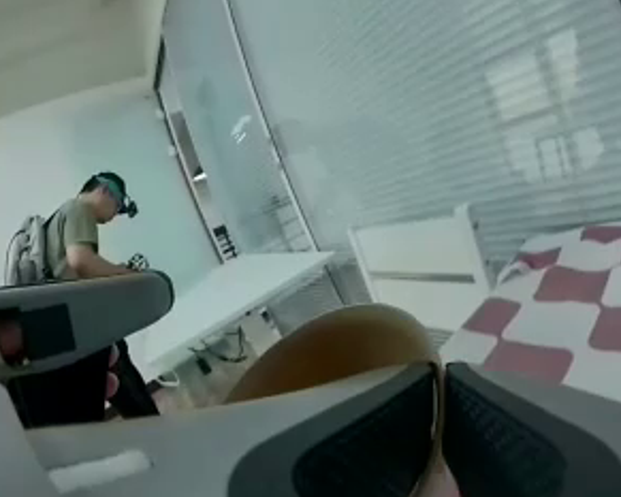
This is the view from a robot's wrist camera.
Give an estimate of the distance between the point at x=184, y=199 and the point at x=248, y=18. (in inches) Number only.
78.4
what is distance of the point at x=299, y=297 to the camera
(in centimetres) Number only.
148.9
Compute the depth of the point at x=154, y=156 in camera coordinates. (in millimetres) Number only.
2644
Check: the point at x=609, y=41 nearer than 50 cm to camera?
Yes.
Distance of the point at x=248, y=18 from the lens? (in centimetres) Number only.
92.7
